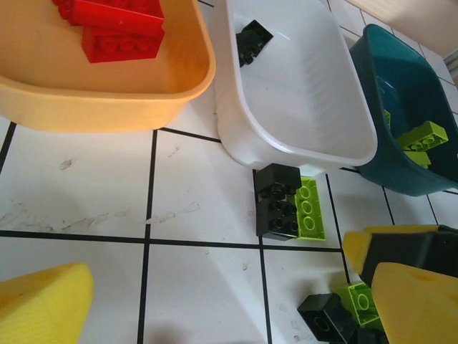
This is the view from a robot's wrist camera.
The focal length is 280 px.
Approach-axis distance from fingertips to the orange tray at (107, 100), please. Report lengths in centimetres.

9.9 centimetres.

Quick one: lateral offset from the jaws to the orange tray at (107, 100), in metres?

0.073 metres to the left.

